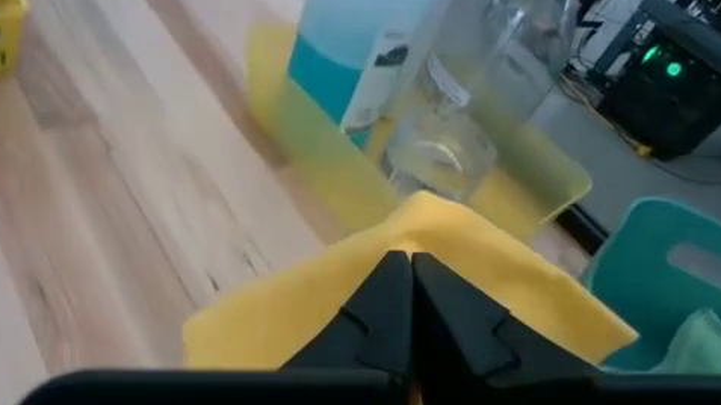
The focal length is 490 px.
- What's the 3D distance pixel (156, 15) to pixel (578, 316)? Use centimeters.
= 46.5
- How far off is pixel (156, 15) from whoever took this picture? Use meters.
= 0.463
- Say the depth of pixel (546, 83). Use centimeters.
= 32.3
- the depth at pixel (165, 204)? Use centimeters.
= 32.8
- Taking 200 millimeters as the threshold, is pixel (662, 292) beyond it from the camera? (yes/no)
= yes
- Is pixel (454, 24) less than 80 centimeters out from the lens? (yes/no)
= yes
